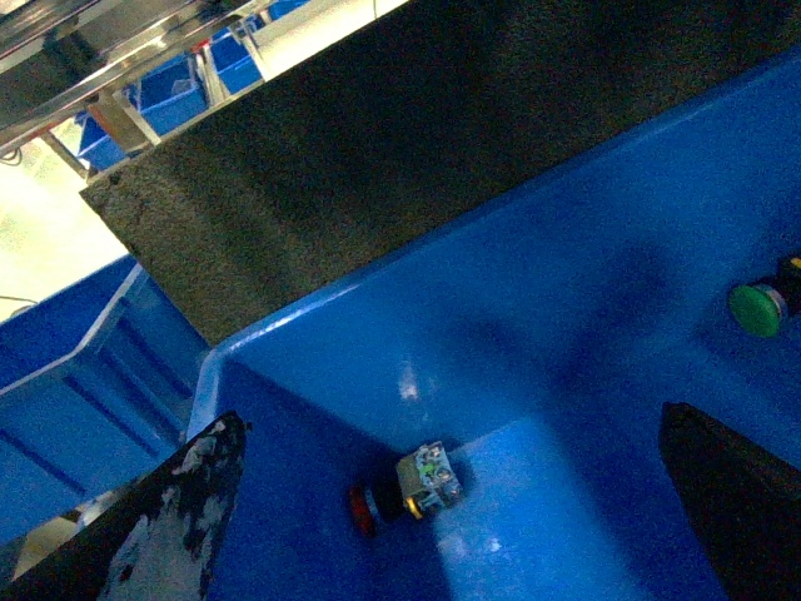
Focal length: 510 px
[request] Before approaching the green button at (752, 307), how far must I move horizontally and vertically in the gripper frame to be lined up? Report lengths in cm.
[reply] Move the gripper 21.8 cm to the right and 9.9 cm down.
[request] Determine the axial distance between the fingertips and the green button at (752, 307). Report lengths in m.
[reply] 0.216 m ahead.
